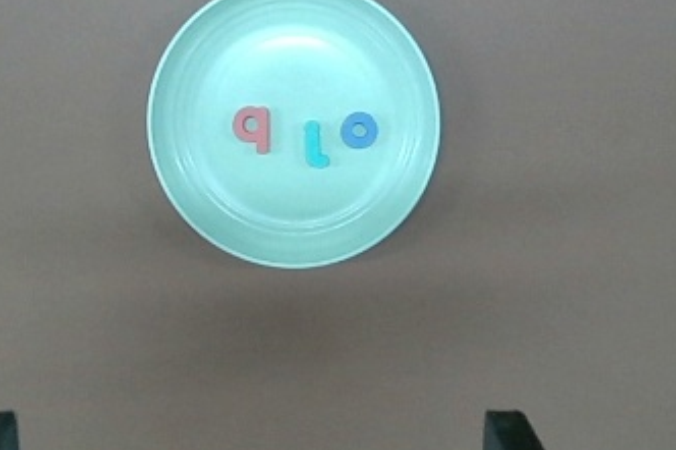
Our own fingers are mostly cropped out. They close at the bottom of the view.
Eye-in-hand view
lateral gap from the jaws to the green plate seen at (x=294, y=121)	0.3 cm right
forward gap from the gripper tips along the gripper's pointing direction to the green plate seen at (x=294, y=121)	39.0 cm
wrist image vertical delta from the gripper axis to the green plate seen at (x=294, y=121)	3.5 cm up
